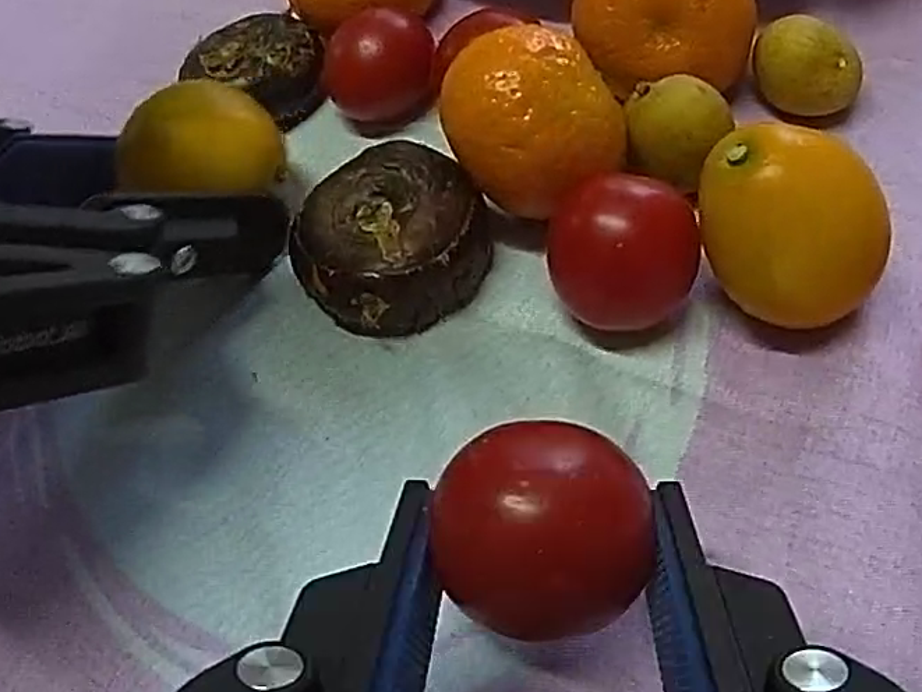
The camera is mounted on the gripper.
Would a block dropped immediately to the image-left of the yellow-green fruit at pixel (x=806, y=67) crowd the space between the yellow-green fruit at pixel (x=806, y=67) and the small orange fruit at pixel (x=527, y=117)?

Yes

Someone behind the camera has a finger on the yellow-green fruit at pixel (x=806, y=67). Should I tell them to slide it left or right to reach the dark brown fruit at pixel (x=388, y=243)?

Left

If this shot were displayed mirrored, like a selfie preview, is the dark brown fruit at pixel (x=388, y=243) on the right or left of the small orange fruit at pixel (x=527, y=117)?

Right

If you slide a sheet of paper down over the printed photo from its top edge, which of the small orange fruit at pixel (x=527, y=117) or the dark brown fruit at pixel (x=388, y=243) gets hidden first?

The small orange fruit

